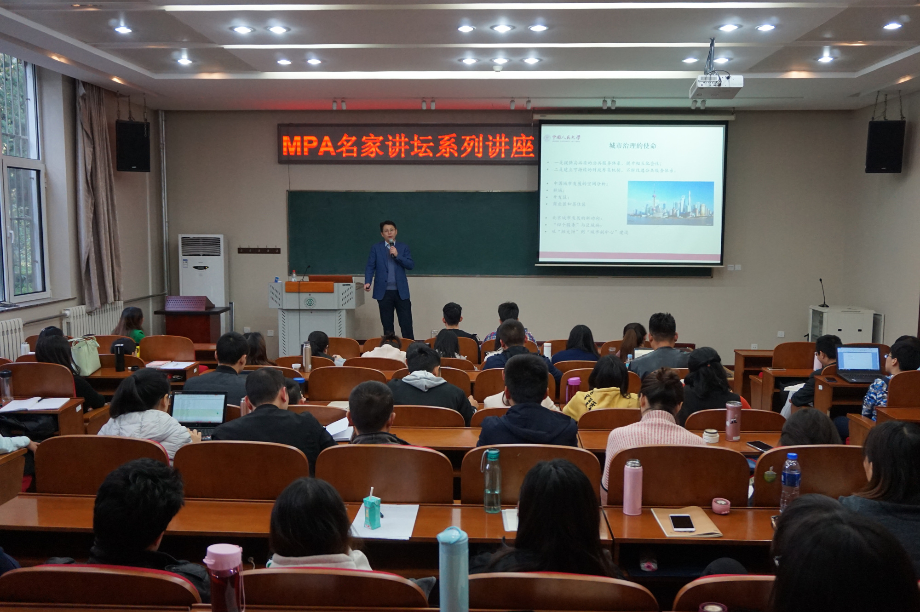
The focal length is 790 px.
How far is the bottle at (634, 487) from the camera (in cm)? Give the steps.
Edge pixels: (633, 459), (632, 515)
Actual size ≈ 19.7 cm
Size in the image = √((633 - 632)² + (515 - 459)²) = 56 px
Distance = focal length × actual size / size in the image = 790 × 19.7 / 56 = 277.9 cm
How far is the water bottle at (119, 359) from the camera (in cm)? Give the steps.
Edge pixels: (119, 342), (120, 371)
Actual size ≈ 23.4 cm
Size in the image = √((120 - 119)² + (371 - 342)²) = 29 px
Distance = focal length × actual size / size in the image = 790 × 23.4 / 29 = 637.4 cm
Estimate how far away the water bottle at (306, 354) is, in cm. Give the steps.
Edge pixels: (306, 341), (307, 372)
Actual size ≈ 23.8 cm
Size in the image = √((307 - 306)² + (372 - 341)²) = 31 px
Distance = focal length × actual size / size in the image = 790 × 23.8 / 31 = 606.5 cm
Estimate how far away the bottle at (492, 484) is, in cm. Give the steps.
Edge pixels: (489, 448), (495, 513)
Actual size ≈ 22.7 cm
Size in the image = √((495 - 489)² + (513 - 448)²) = 65 px
Distance = focal length × actual size / size in the image = 790 × 22.7 / 65 = 275.9 cm
